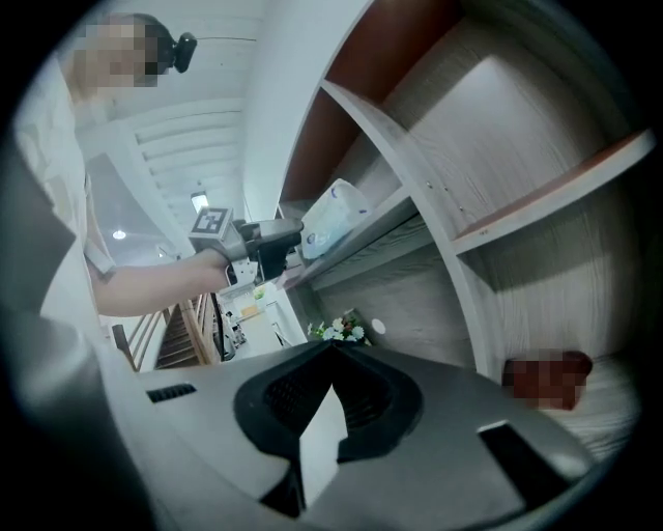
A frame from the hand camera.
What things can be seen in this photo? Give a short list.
Shelves, a white pack, flowers, a dark red object, a person, a wooden railing
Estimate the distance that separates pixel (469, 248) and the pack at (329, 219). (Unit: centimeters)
19
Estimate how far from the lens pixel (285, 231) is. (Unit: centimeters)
27
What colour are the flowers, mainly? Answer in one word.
White
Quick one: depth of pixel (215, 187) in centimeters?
188
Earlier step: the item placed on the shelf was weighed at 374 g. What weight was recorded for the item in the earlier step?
The recorded weight was 374 g.
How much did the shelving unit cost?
Can't tell from the photo
